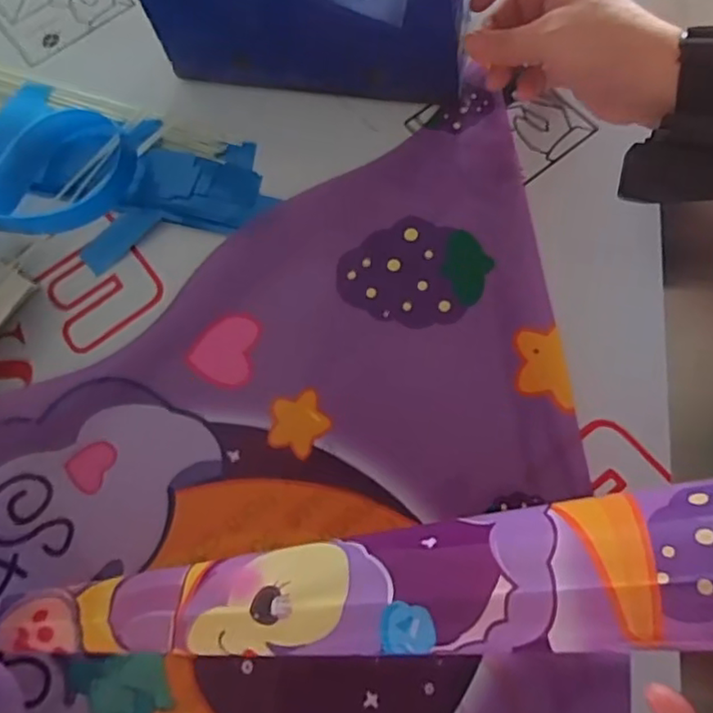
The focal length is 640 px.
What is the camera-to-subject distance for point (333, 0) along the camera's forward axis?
14.31 inches

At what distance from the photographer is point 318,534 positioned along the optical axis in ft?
1.169

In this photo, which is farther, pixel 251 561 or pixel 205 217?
pixel 205 217

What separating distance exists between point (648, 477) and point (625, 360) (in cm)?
6.5

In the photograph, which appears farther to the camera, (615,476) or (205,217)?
(205,217)

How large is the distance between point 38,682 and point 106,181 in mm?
293

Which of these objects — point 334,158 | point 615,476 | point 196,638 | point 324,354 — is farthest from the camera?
point 334,158

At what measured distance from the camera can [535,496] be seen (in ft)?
1.124

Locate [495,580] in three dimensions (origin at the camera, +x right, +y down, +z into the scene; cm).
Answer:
(5.0, 7.9, 23.2)

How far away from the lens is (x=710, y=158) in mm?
304

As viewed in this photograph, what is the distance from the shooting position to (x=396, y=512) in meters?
0.351

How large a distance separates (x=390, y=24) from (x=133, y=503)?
0.321 m

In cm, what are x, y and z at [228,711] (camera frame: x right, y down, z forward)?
(-6.4, 17.9, 34.5)

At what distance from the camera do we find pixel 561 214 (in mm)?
388

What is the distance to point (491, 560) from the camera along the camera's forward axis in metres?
0.240

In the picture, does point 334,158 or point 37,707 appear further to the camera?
point 334,158

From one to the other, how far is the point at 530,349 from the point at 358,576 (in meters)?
0.173

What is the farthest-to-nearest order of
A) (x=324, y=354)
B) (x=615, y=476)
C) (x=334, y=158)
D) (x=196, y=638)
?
(x=334, y=158), (x=324, y=354), (x=615, y=476), (x=196, y=638)

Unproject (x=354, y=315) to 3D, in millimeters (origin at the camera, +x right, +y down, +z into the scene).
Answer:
(-1, -26, 391)

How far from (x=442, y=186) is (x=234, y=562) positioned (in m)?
0.252

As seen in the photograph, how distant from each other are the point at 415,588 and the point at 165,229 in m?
0.285

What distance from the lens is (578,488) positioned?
343 millimetres

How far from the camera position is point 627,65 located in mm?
320
